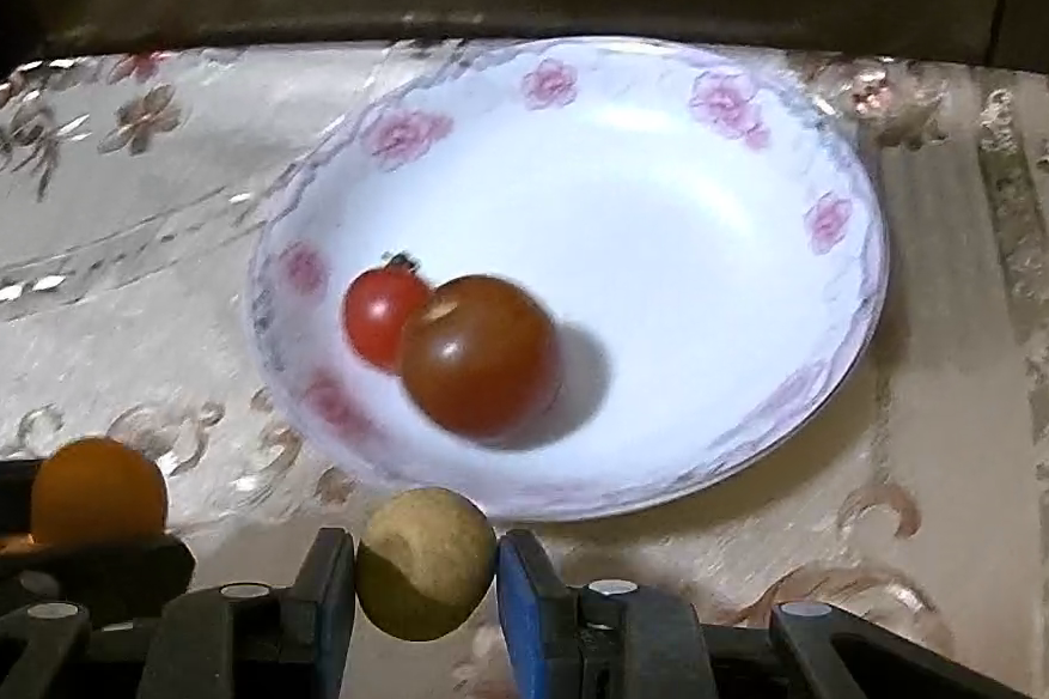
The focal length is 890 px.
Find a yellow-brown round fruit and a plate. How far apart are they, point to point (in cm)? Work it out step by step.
Yellow-brown round fruit: at (426, 559), depth ≈ 13.6 cm
Plate: at (678, 202), depth ≈ 27.1 cm
Gap across the image ≈ 11.0 cm
Depth gap = 27.1 − 13.6 = 13.5 cm
Distance = √(gap across the image² + depth gap²) = √(11.0² + 13.5²) = 17.4 cm
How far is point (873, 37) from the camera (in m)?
0.288
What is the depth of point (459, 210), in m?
0.291
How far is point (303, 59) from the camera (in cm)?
36.9
